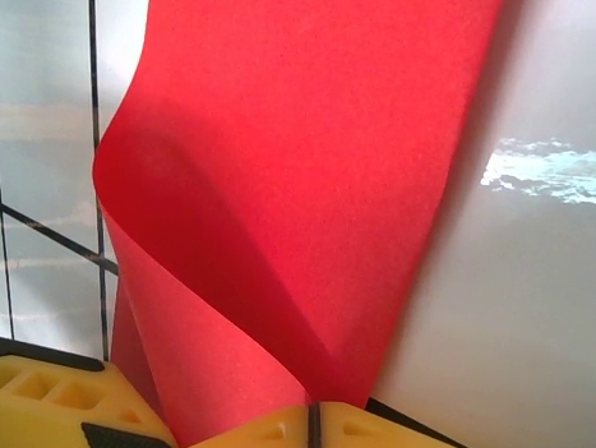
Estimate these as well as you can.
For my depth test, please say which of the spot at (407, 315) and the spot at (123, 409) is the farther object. The spot at (123, 409).
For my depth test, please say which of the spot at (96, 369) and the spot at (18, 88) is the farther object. The spot at (18, 88).
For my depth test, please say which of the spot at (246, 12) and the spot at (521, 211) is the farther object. The spot at (246, 12).
